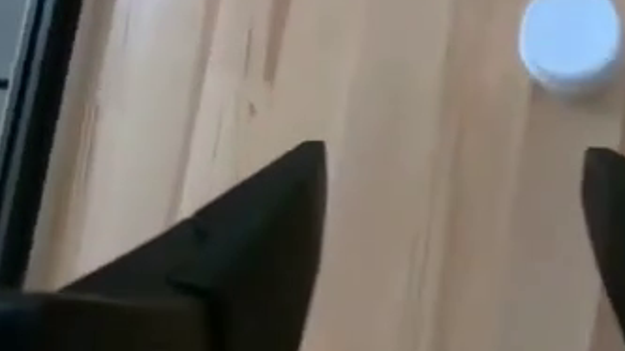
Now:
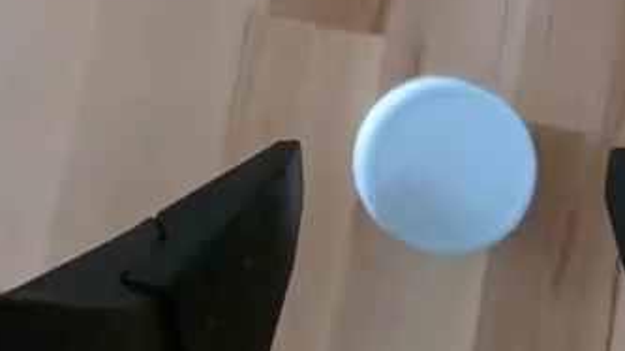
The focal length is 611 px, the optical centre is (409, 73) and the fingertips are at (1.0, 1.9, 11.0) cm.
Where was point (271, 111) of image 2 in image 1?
[471, 42]
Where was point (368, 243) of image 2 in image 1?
[541, 108]
